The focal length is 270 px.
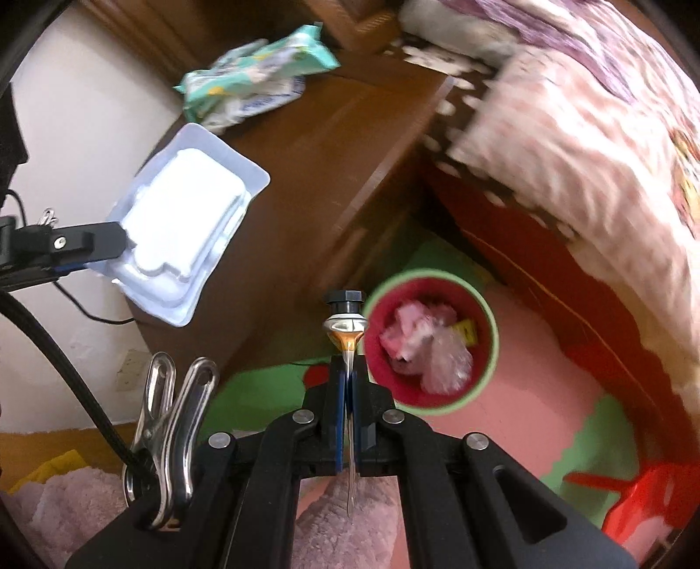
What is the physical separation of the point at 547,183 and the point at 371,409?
30.6cm

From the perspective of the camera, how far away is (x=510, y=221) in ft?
1.217

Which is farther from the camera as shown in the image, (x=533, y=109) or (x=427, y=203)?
(x=427, y=203)

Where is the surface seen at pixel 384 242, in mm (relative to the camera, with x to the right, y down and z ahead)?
(62, -87, 460)

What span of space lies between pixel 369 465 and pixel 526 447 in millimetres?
837

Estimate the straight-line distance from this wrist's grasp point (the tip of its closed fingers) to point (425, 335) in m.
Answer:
0.455

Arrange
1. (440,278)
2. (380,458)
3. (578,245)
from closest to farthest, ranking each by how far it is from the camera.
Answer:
(380,458) < (578,245) < (440,278)

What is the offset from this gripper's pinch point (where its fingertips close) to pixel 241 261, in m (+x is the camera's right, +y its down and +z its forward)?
(-0.098, -0.065, 0.103)

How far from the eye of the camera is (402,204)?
417mm

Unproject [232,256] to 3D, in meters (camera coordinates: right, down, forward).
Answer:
(-0.107, -0.034, 0.234)

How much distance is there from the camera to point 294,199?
233mm

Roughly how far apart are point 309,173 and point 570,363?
84.9 centimetres

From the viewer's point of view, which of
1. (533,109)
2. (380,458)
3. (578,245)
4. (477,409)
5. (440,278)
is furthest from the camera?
(477,409)

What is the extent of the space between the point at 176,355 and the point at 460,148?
384 mm

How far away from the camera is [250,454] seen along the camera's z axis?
2.51 inches

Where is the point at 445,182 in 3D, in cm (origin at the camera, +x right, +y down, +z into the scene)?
(15.9, -18.2, 39.8)

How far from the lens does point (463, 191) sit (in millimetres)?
385

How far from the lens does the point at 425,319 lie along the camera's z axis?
56.4 cm

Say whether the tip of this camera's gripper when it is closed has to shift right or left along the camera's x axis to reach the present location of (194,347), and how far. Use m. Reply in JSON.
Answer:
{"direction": "left", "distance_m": 0.152}

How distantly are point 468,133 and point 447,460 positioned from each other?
313 mm

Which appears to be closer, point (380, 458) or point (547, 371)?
point (380, 458)

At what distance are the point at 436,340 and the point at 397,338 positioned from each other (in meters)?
0.095

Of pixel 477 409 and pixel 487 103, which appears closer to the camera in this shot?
pixel 487 103

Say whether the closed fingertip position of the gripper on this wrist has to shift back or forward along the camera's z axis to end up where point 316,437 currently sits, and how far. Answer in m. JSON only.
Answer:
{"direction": "back", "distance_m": 0.055}

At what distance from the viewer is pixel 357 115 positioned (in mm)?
232

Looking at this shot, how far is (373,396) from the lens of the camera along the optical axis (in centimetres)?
8.9

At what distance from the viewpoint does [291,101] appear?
251mm
